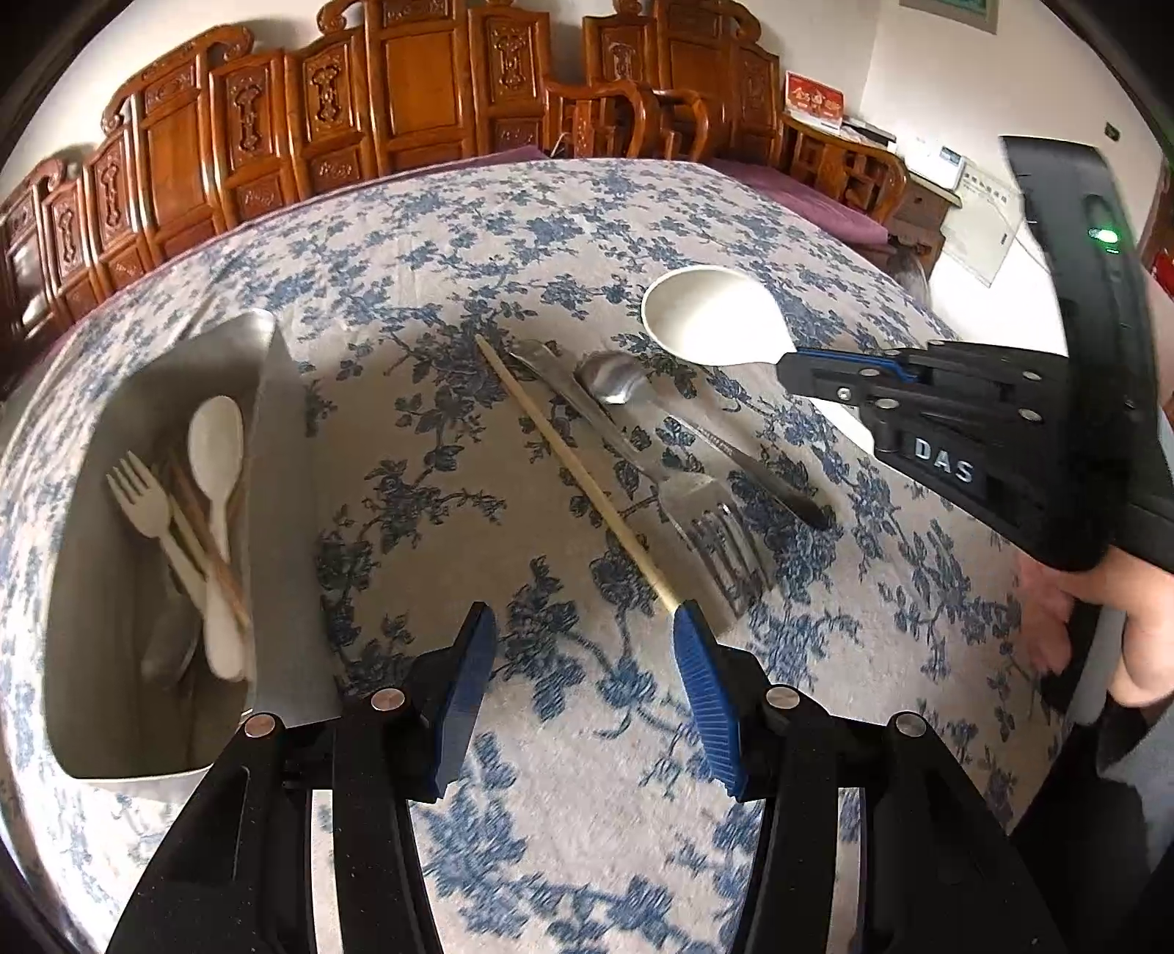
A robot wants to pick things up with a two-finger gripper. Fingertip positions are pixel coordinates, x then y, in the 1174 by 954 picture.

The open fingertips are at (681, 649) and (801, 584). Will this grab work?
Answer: No

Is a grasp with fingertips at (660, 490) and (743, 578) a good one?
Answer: No

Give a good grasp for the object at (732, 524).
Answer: [[656, 569], [744, 505]]

